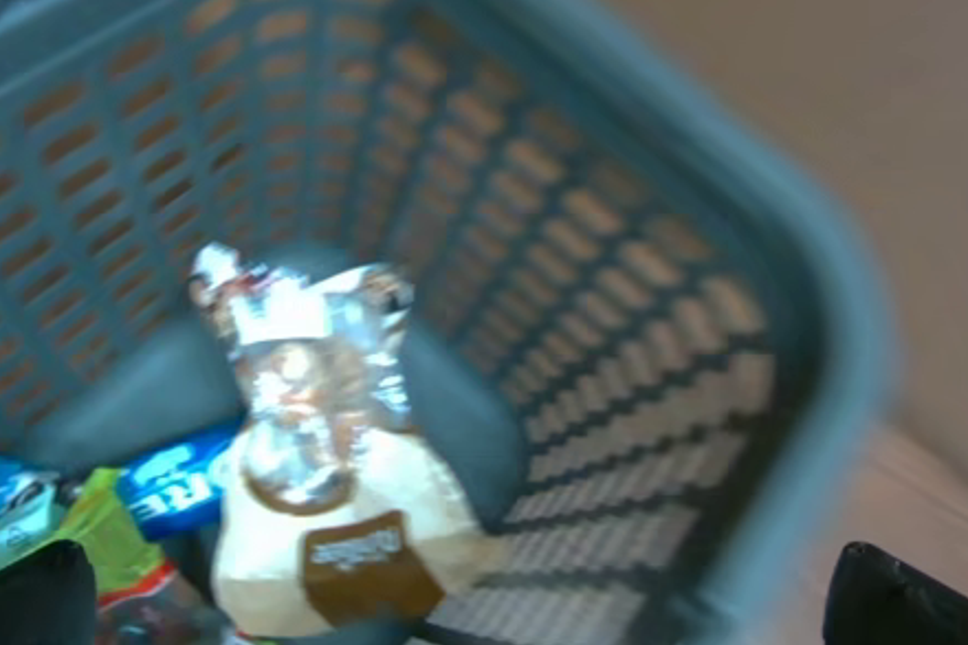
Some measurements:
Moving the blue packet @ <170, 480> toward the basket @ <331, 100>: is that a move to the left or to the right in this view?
right

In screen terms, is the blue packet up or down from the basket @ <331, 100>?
down

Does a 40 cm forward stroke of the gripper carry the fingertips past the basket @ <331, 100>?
Yes.

